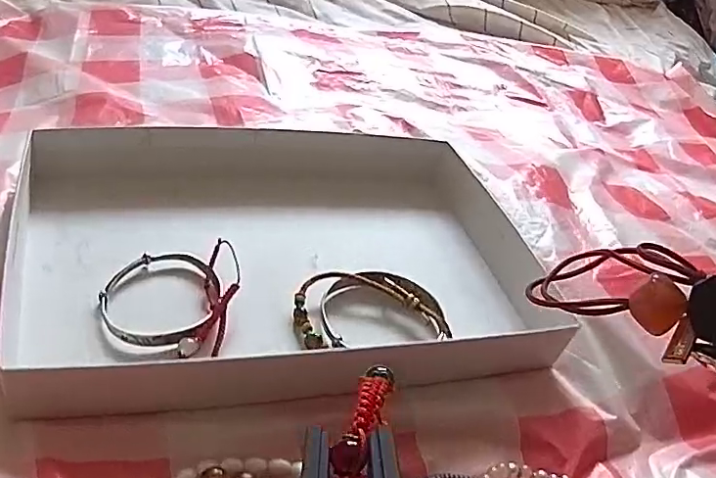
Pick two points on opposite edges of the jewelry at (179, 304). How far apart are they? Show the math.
True size ≈ 6.8 cm
Endpoints: (101, 321), (234, 294)
Apparent size = √((234 − 101)² + (321 − 294)²) = 136 px
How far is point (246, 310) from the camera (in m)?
0.31
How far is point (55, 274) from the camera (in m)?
0.29
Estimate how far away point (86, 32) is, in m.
0.55
